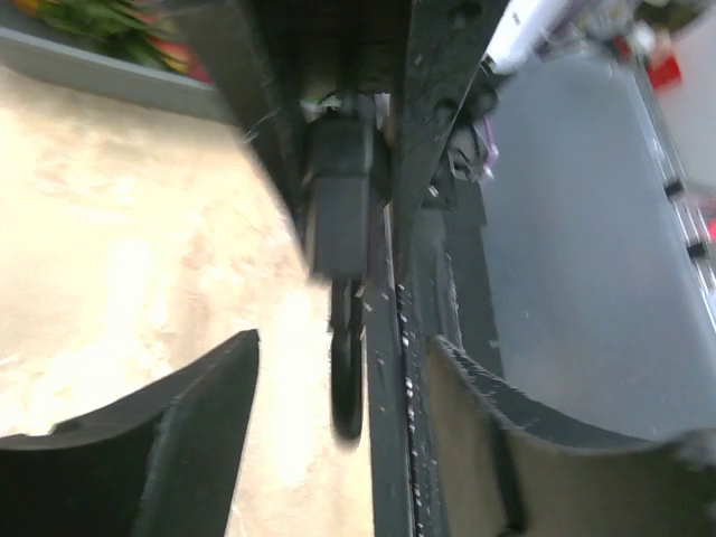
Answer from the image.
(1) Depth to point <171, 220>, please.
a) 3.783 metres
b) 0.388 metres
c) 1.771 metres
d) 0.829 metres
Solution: b
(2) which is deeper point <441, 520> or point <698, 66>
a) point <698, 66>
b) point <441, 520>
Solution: a
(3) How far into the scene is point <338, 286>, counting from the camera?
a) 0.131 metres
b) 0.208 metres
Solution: a
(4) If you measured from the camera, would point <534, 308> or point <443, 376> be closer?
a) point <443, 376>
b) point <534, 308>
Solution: a
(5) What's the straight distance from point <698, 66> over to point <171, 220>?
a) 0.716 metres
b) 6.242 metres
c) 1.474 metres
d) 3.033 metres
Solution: d
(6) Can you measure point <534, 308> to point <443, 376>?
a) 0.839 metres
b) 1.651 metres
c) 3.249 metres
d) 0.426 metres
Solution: d
